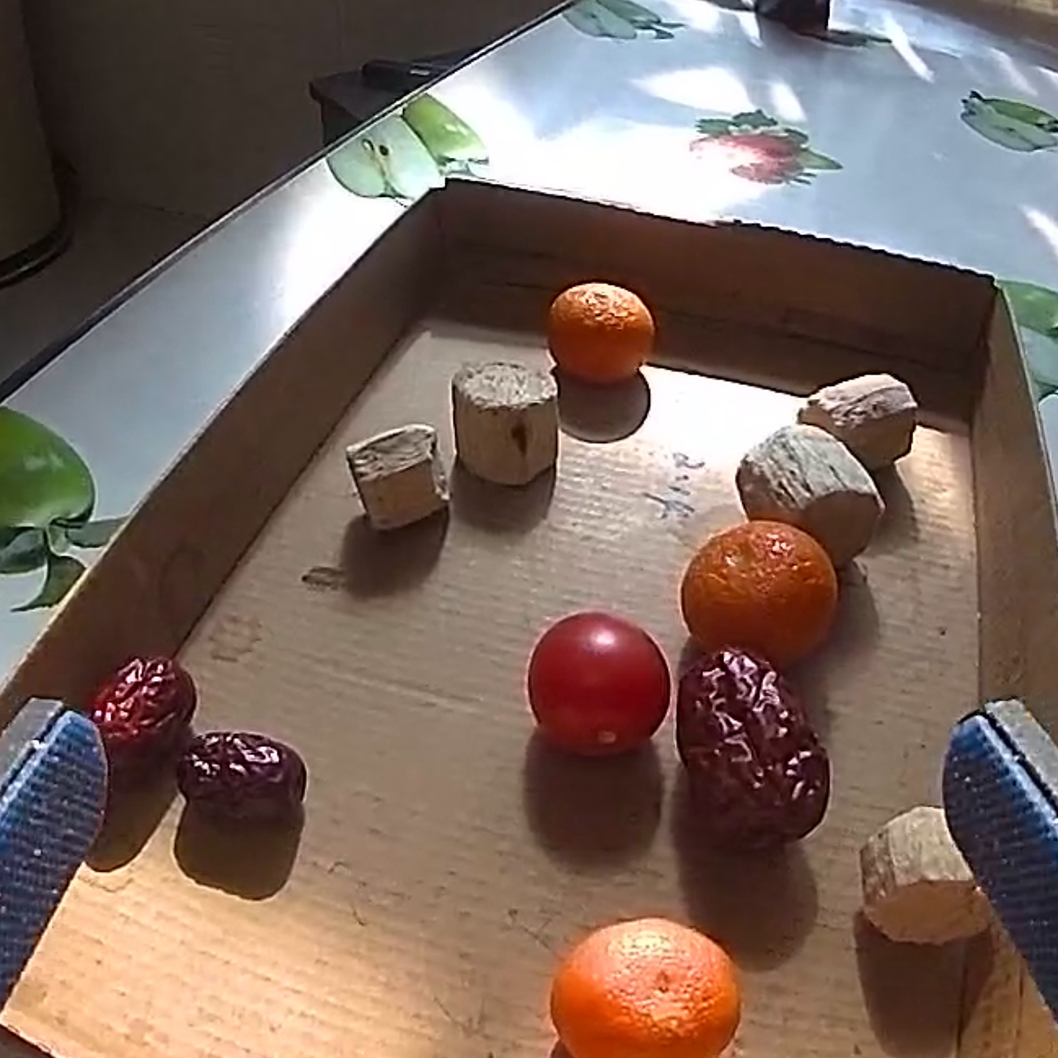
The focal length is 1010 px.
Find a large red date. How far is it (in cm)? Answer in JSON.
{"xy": [752, 753], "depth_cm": 18.4}
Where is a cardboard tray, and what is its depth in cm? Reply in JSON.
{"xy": [326, 1003], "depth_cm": 16.6}
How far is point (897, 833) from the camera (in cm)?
17.2
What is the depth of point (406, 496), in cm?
25.7
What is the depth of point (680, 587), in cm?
25.1
